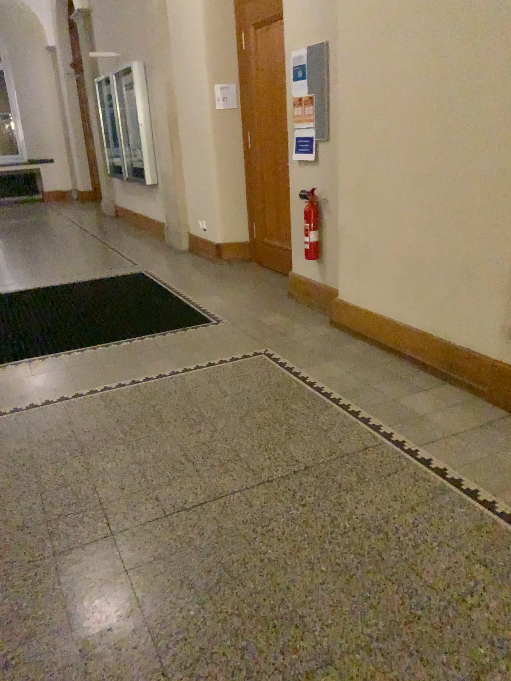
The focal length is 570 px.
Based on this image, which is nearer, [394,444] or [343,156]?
[394,444]

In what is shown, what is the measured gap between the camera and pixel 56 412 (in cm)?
295

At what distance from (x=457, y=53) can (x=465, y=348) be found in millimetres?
1402

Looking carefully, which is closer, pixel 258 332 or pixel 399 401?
pixel 399 401

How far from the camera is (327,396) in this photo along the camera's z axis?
296cm

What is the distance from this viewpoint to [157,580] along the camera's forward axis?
5.86 feet

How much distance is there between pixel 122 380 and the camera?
328 centimetres

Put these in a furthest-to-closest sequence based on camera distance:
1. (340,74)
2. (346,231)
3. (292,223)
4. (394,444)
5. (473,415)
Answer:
(292,223) > (346,231) > (340,74) > (473,415) > (394,444)

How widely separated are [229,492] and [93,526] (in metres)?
0.52

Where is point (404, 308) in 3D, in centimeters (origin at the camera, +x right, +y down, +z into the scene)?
(88, -14, 331)

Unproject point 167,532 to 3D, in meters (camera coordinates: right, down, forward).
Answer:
(-0.31, 0.71, 2.01)

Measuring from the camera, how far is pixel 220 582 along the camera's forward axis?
1762 millimetres

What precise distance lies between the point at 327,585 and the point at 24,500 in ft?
4.10

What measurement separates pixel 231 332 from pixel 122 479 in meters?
1.80

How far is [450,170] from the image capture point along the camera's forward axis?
2.75 m

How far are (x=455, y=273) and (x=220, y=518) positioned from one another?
1708mm

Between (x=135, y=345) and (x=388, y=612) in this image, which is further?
(x=135, y=345)

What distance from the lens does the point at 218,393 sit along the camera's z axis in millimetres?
3055

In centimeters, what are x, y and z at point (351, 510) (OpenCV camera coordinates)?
(35, 65, 206)

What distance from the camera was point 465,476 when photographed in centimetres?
220

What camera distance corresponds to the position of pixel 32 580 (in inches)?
71.8

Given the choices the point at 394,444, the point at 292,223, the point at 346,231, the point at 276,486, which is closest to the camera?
the point at 276,486

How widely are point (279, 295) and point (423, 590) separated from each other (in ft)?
10.8
